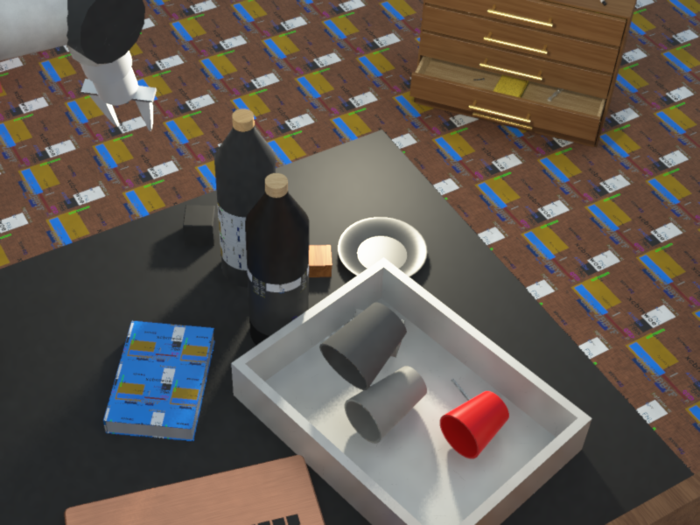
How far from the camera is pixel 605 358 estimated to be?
8.793 feet

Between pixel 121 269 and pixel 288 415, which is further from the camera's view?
pixel 121 269

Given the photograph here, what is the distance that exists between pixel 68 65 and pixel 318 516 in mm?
2217

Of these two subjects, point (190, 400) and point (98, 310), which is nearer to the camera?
point (190, 400)

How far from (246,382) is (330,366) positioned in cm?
15.1

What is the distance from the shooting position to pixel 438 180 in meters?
3.08

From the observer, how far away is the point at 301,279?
159.8 cm

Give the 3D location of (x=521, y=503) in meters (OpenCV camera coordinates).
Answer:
(0.231, 0.324, 1.533)

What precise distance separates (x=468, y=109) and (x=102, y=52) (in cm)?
186.5

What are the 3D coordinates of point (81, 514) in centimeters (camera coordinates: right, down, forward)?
(-35.0, 33.0, 148.9)

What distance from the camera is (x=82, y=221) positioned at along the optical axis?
2924 millimetres

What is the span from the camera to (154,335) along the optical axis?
1.67 metres

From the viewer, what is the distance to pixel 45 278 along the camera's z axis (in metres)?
1.78

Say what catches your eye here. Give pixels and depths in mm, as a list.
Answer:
- book [160,381]: 1615 mm

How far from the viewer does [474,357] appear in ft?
5.44

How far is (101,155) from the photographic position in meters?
3.10

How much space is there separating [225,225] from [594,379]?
1.945ft

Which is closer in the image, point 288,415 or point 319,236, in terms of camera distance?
point 288,415
